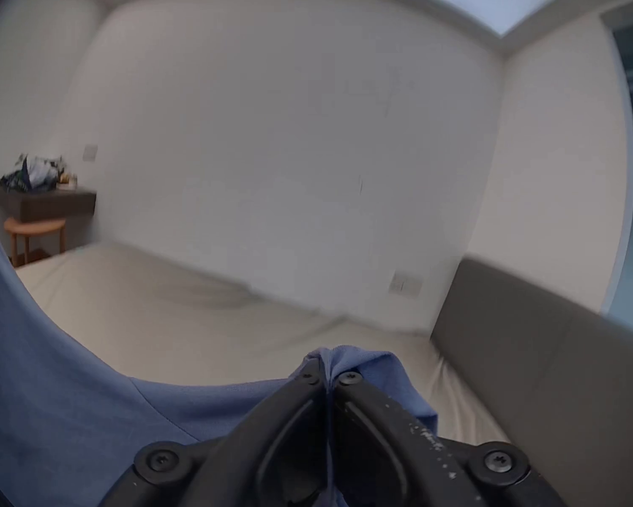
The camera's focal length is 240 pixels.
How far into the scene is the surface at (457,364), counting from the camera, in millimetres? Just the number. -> 884
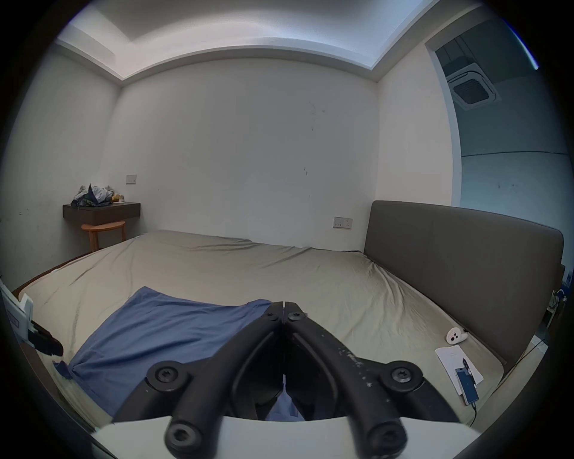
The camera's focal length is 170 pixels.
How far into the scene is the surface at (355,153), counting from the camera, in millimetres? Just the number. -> 1355
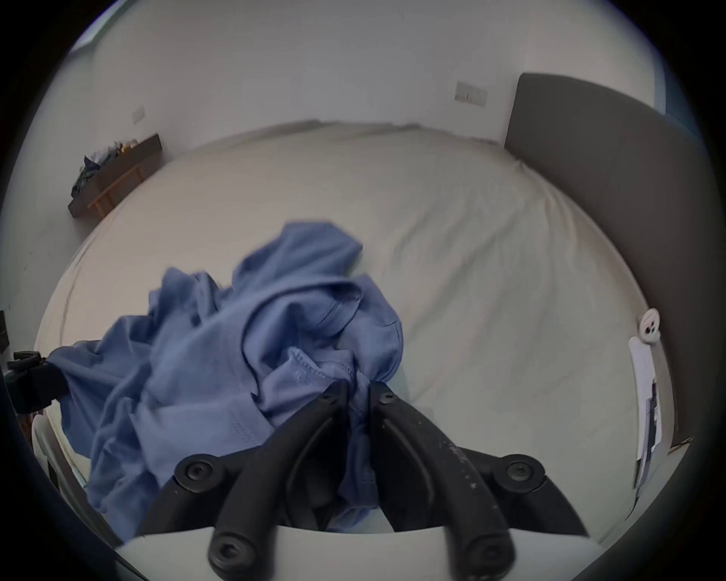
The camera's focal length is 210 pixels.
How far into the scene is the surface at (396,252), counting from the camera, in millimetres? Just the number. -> 255
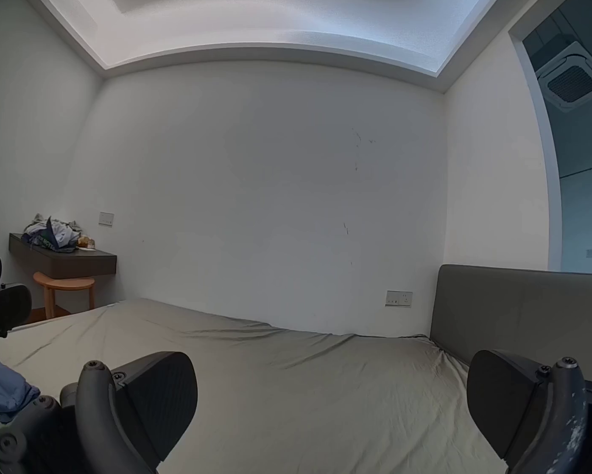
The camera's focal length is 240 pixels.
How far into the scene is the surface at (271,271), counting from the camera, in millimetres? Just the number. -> 1446
